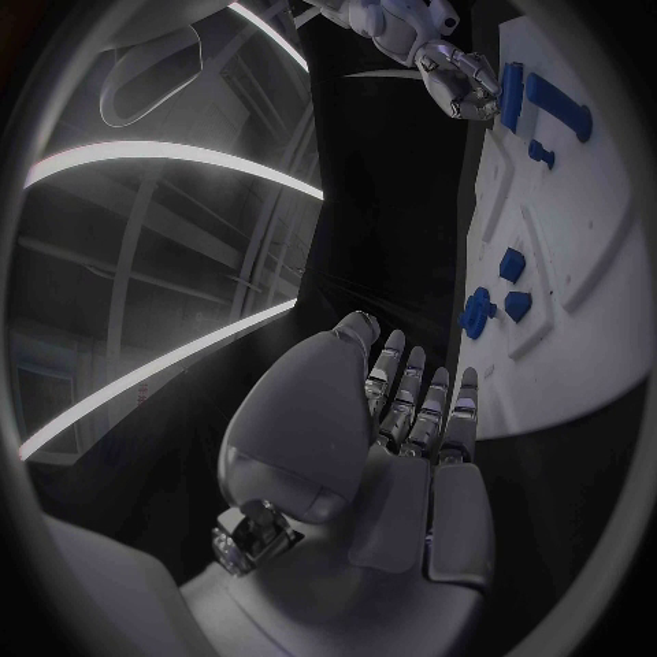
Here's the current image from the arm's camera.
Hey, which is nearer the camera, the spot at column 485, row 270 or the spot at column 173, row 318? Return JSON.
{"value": "spot at column 485, row 270"}
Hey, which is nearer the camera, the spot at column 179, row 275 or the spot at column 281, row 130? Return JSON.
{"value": "spot at column 179, row 275"}
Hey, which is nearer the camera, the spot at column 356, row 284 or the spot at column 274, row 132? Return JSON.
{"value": "spot at column 356, row 284"}
